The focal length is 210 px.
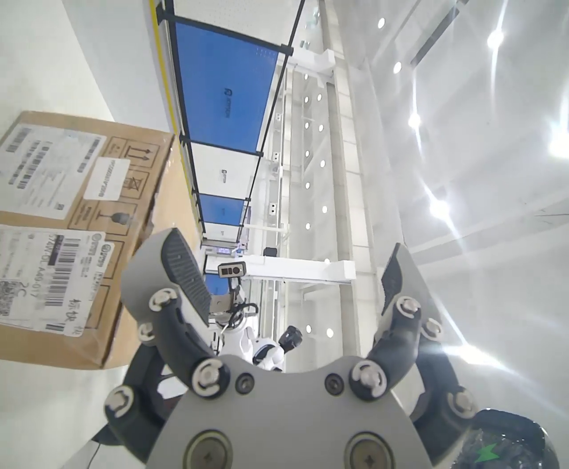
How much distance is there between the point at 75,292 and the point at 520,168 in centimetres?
469.7

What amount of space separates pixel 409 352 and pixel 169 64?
2.91m

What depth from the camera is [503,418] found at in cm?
36.8

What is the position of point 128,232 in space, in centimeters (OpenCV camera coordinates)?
(-14.3, -0.2, 18.3)

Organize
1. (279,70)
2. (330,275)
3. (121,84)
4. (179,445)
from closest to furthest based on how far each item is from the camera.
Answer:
(179,445) < (121,84) < (279,70) < (330,275)

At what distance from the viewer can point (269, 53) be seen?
6.315 feet

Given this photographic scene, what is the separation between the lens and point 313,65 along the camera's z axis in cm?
592.5

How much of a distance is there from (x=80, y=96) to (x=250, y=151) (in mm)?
2984

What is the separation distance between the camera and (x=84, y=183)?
0.19 m

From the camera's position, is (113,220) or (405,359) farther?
(113,220)

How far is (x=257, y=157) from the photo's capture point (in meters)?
3.18

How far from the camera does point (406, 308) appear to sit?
8.0 cm

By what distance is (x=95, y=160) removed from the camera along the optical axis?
19.9 centimetres

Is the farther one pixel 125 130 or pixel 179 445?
pixel 125 130

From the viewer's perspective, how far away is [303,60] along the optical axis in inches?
230.38

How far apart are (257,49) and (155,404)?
257.0cm

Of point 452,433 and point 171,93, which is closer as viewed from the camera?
point 452,433

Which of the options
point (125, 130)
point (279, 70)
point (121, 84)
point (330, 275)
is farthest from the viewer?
point (330, 275)

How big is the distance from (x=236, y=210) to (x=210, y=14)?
319.5 centimetres

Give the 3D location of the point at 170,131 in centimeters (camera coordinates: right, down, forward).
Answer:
(-137.8, -119.1, 237.9)

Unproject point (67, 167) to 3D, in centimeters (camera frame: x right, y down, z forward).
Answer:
(-21.2, -6.4, 18.8)

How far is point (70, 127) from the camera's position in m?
0.20

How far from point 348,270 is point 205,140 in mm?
3988
